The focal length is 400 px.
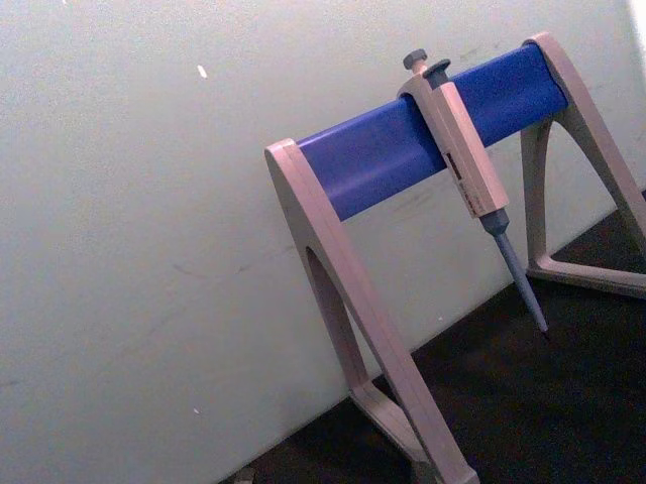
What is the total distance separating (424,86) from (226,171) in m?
0.20

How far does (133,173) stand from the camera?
35.8 centimetres

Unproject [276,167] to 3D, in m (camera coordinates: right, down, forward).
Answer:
(-0.035, -0.049, 0.287)

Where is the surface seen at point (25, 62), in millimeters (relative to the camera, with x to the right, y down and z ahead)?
(-240, -140, 316)

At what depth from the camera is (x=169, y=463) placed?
41.8 centimetres

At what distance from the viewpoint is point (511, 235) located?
50.6 cm

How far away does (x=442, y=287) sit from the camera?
0.49m

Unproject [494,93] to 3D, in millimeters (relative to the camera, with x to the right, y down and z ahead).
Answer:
(136, -115, 317)

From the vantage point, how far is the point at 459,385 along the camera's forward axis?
0.39m

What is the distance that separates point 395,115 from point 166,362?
322 millimetres

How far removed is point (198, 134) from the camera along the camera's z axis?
37.1 centimetres

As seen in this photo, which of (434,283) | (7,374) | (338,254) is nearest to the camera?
(338,254)

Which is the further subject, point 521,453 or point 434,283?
point 434,283

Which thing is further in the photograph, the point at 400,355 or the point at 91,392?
the point at 91,392

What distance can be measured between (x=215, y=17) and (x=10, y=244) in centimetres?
26.7

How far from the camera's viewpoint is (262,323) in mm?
428

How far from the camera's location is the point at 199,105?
36.6 centimetres

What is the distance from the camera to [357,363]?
15.54 inches

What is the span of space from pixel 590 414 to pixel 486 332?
146 millimetres

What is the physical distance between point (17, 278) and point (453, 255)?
45.0 centimetres

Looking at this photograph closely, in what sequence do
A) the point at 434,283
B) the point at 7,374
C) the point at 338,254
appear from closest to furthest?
the point at 338,254 → the point at 7,374 → the point at 434,283

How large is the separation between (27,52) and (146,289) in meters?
0.22

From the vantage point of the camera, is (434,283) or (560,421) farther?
(434,283)
